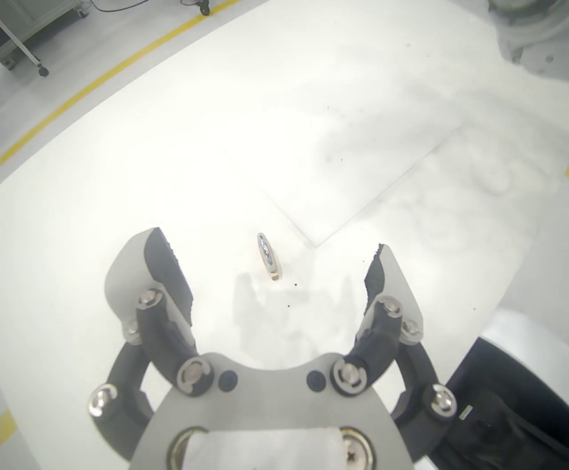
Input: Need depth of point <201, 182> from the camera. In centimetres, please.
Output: Roughly 27.8 centimetres.
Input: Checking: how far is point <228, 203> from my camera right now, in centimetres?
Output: Roughly 26.8 centimetres.
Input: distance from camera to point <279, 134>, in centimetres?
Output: Roughly 29.2 centimetres.
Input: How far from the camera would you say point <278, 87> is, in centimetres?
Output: Roughly 31.9 centimetres.
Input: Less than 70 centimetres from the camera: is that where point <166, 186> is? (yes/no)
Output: Yes.
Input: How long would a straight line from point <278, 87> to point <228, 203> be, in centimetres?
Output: Roughly 20.3 centimetres.
